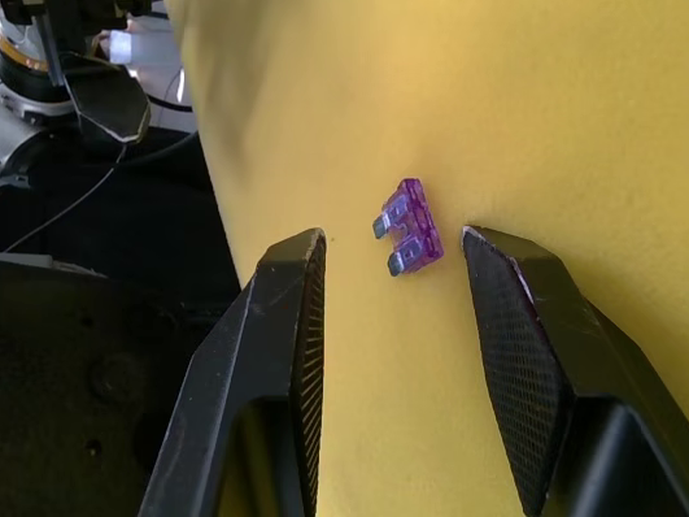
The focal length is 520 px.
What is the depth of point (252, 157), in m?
0.200
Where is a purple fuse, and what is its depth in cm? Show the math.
Location: (408, 229)
Opposite edges: (393, 194), (418, 269)
Span in pixels = sqrt((418 - 393)^2 + (269 - 194)^2) = 79 px
True span: about 1.7 cm
Depth = focal length * true span / span in pixels = 520 * 1.7 / 79 = 11.2 cm
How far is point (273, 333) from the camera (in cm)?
6.5
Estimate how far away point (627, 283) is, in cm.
7.5
